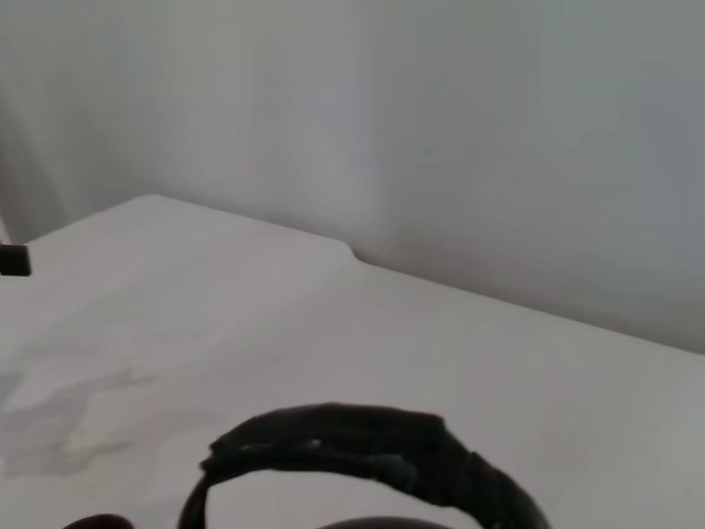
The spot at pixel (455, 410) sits 0.390 m from the camera.
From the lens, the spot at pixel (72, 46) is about 0.891 m away.
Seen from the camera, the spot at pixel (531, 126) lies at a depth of 0.459 m.
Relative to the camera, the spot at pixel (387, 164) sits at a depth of 0.569 m.
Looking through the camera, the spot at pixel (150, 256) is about 0.683 m away.
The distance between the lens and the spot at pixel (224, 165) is 0.754 m.
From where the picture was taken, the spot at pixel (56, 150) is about 1.100 m away.
